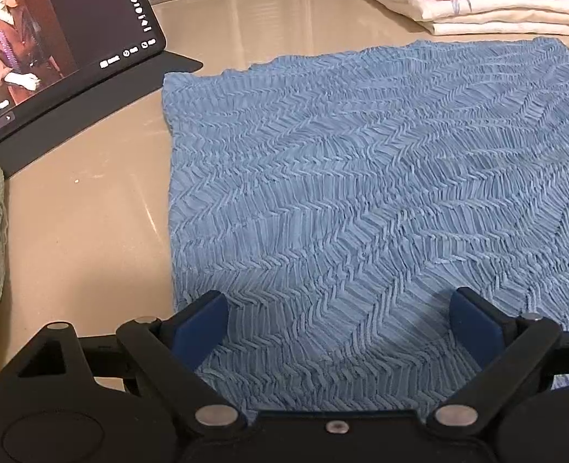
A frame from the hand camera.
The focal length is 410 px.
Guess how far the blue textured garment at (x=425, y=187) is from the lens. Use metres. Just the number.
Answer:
0.195
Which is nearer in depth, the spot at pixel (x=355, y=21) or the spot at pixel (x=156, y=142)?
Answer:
spot at pixel (x=156, y=142)
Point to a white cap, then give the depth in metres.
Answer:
Not in view
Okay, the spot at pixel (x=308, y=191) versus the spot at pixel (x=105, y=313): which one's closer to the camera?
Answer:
spot at pixel (x=105, y=313)
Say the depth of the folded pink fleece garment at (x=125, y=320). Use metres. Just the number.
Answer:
Not found
